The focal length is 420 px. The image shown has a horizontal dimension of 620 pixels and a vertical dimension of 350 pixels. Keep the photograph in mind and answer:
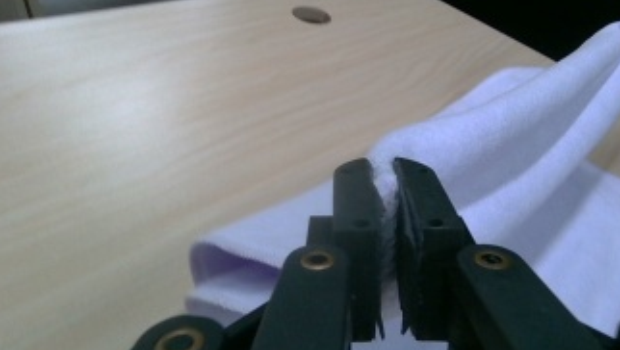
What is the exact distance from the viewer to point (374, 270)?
80mm

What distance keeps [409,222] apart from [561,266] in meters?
0.254

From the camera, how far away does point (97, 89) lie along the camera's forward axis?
1.132 ft

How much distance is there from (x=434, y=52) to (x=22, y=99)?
1.375ft

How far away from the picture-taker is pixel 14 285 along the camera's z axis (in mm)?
224

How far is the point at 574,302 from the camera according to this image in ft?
0.853

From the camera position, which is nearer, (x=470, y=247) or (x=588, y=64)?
(x=470, y=247)

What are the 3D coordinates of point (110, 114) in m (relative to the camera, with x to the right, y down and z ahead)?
(-0.150, -0.046, 0.327)

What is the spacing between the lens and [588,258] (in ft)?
0.953

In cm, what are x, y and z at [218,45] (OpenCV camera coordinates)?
(-9.1, -13.1, 42.6)

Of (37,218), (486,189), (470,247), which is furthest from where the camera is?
(37,218)

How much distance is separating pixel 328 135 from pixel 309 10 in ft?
0.805

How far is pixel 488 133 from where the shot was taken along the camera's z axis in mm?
177

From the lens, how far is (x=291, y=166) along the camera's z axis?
0.319 m

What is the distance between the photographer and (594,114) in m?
0.249

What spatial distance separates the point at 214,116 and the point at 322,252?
289 mm

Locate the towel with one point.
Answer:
(532, 156)

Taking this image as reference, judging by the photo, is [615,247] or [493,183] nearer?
[493,183]
